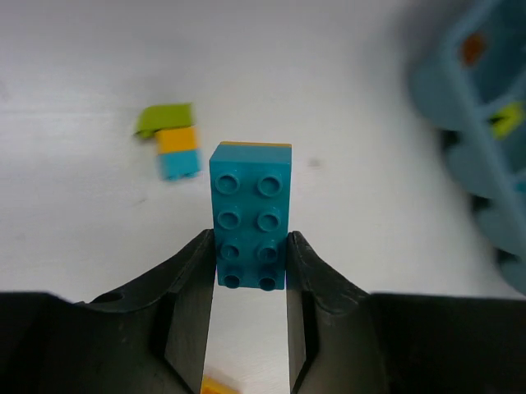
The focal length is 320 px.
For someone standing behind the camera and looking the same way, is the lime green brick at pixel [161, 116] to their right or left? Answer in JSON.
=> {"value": "left"}
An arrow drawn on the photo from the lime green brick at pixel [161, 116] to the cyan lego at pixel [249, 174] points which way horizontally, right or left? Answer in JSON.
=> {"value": "right"}
